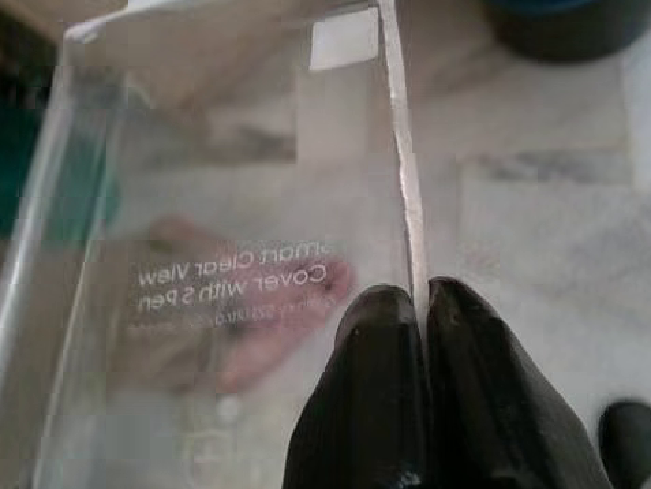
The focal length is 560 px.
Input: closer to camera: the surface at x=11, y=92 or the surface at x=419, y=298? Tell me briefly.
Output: It's the surface at x=419, y=298.
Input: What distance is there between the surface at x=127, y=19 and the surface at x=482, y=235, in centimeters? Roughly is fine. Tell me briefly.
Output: My estimate is 60 cm.
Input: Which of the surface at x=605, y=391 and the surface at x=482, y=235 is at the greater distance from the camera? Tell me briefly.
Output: That's the surface at x=482, y=235.
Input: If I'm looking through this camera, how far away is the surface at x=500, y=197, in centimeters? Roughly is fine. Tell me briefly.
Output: Roughly 70 cm.
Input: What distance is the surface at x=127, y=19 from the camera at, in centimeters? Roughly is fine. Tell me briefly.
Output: It's about 15 cm away.
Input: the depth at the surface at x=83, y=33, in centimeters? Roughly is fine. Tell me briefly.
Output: The depth is 15 cm.
